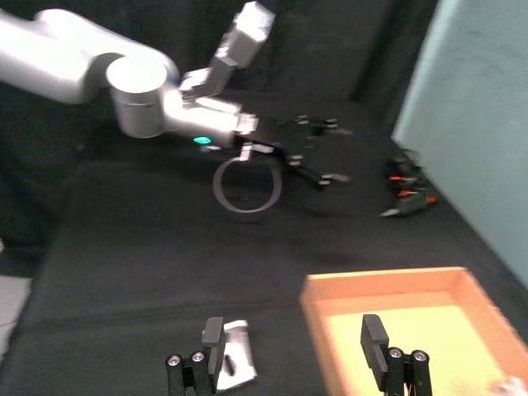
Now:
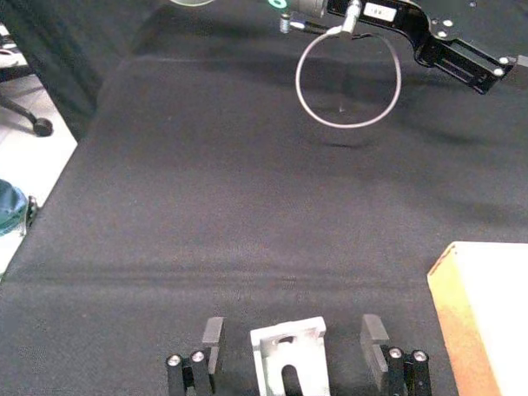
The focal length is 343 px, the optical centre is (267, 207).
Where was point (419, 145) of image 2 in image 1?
[293, 219]
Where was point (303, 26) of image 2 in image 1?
[216, 148]
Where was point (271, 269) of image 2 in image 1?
[210, 303]
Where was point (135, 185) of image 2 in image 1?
[107, 258]
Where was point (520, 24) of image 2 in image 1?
[351, 136]
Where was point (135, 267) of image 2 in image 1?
[119, 312]
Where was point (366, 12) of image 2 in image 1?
[255, 149]
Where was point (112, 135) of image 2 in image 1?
[82, 224]
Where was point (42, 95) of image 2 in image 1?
out of view
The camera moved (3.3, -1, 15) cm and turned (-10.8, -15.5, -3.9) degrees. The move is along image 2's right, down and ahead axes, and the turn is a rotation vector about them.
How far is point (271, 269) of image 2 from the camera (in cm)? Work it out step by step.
Match in image 1: (210, 303)
Lens distortion: small
Corrected for the turn = (210, 303) rotated by (10.8, 15.5, 3.9) degrees = (300, 234)
Parallax in y = 234 - 269 = -35 px
Pixels from centre = 234 - 207 = 27 px
Depth = (focal length * move down - pixels from centre * move ahead) / parallax = (343 * (-1) - 27 * 15) / (-35) = (-343 - 405) / (-35) = -748 / (-35) = 21.4 cm
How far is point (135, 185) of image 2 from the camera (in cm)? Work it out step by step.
Match in image 1: (107, 258)
Lens distortion: small
Corrected for the turn = (107, 258) rotated by (10.8, 15.5, 3.9) degrees = (210, 184)
Parallax in x = 210 - 135 = 75 px
Pixels from centre = 210 - 267 = -57 px
Depth = (focal length * move right - pixels from centre * move ahead) / parallax = (343 * 3.3 - (-57) * 15) / 75 = (1131.9 - (-855)) / 75 = 1986.9 / 75 = 26.5 cm
